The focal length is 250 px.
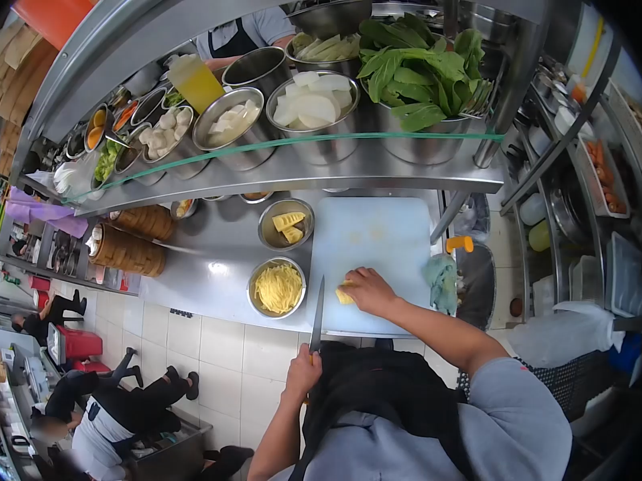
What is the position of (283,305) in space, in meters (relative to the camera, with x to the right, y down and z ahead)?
(-0.103, 0.180, 0.661)

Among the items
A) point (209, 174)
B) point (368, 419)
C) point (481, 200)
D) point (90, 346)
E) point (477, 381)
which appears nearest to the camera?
point (477, 381)

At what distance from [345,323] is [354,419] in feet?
1.084

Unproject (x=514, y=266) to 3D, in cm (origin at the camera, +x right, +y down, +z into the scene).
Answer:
(122.9, 15.3, 119.7)

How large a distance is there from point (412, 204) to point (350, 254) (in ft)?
0.770

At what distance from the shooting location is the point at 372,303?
22.41 inches

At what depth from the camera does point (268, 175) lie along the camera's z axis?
1.333 feet

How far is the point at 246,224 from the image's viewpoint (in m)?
0.830

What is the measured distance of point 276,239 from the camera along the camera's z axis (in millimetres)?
761

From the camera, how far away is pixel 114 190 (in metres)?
0.498

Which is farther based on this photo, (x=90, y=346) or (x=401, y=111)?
(x=90, y=346)

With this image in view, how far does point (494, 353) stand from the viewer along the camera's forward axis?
13.11 inches

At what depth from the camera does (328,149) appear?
34.7 centimetres

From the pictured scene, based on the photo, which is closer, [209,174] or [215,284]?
[209,174]

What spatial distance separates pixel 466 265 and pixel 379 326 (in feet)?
2.704

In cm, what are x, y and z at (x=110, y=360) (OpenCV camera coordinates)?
(-209.9, 121.2, 157.8)

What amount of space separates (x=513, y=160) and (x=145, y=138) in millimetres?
1912

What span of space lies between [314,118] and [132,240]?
827 millimetres

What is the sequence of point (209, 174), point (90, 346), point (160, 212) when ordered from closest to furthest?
point (209, 174) → point (160, 212) → point (90, 346)

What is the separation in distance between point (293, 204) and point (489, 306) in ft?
3.054

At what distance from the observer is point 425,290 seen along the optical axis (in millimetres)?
621

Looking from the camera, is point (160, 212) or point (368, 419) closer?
point (368, 419)

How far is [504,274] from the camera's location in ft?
4.246
